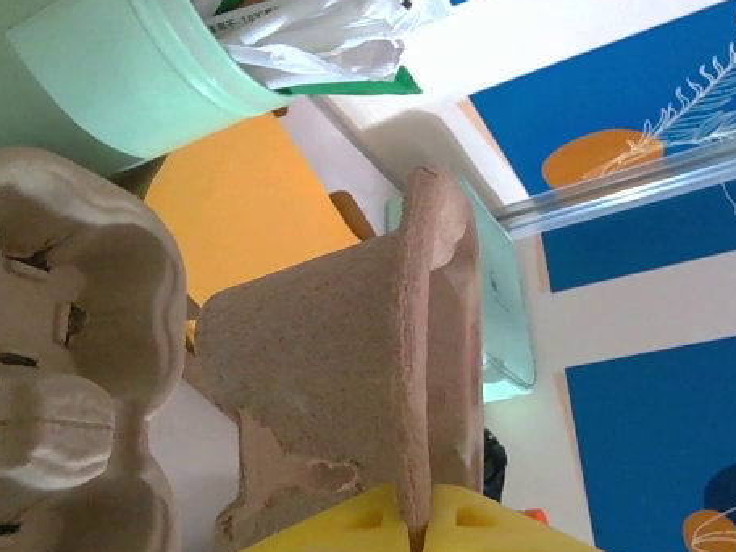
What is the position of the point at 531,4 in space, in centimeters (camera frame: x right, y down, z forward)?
(15.7, -26.1, 60.1)

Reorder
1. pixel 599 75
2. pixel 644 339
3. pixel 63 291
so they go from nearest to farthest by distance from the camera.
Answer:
pixel 63 291, pixel 599 75, pixel 644 339

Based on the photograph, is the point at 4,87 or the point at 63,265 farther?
the point at 63,265

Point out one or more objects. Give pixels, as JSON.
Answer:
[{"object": "carrier", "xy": [360, 368]}]

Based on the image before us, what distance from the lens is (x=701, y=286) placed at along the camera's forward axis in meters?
0.80

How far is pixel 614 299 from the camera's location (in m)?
0.85

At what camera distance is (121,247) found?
0.973 ft

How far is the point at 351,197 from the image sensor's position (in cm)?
54.7

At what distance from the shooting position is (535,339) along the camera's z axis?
2.880 feet

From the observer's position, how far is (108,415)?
250mm

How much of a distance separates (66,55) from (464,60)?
487 mm

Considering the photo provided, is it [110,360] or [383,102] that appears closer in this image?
[110,360]

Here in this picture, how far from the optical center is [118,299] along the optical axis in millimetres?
294

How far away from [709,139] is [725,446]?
39.1 centimetres

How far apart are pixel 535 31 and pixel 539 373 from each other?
1.469ft

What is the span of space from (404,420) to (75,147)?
0.26 meters

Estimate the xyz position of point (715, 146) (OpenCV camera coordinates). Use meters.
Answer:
(0.461, -0.172, 0.811)

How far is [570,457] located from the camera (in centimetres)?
79.8
